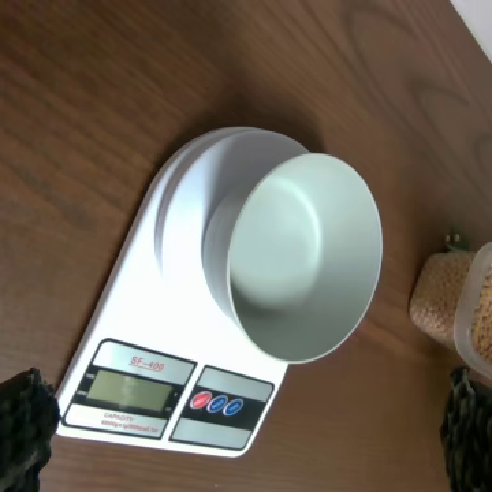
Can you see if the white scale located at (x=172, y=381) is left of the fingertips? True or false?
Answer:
True.
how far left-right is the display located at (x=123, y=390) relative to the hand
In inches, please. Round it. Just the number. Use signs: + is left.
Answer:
3
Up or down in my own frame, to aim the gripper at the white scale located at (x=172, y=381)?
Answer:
down
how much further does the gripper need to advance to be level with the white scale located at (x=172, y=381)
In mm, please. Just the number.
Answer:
144
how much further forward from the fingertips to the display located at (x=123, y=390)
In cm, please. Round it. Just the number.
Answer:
13
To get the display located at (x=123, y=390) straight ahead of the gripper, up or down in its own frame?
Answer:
down
